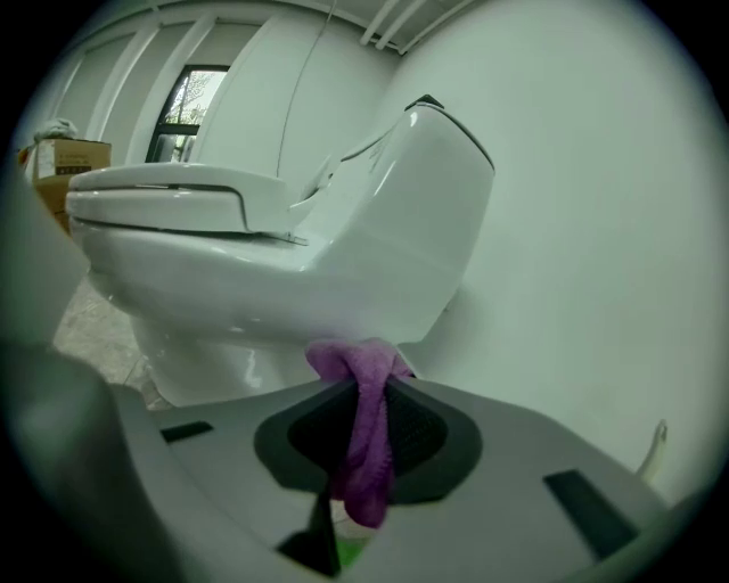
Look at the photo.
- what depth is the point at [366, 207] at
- 5.8 in
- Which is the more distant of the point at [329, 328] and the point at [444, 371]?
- the point at [444, 371]
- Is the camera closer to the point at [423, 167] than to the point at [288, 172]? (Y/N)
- Y
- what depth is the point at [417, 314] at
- 8.7 in
